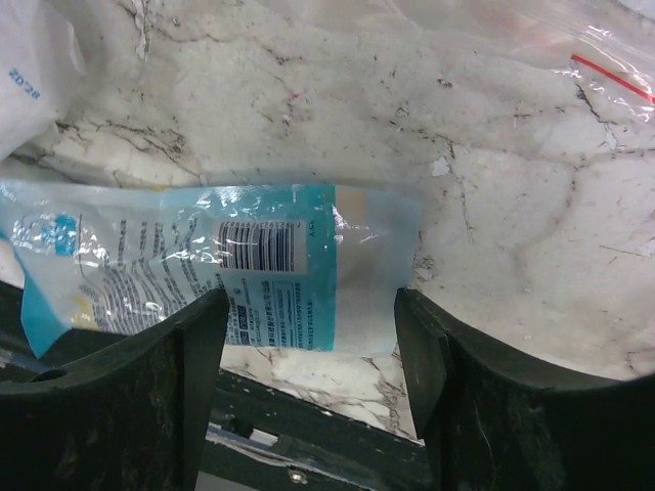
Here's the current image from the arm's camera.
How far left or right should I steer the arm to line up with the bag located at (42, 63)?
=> The side offset from the fingertips to the bag located at (42, 63) works out to 7.1 centimeters to the left.
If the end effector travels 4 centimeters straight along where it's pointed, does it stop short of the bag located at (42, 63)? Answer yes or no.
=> No
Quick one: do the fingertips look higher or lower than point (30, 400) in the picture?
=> In the picture, the fingertips appear higher than point (30, 400).
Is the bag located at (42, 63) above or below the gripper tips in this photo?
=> In the photo, the bag located at (42, 63) is above the gripper tips.
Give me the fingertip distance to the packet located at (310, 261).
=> The distance separating the packet located at (310, 261) from the fingertips is 1.8 centimeters.
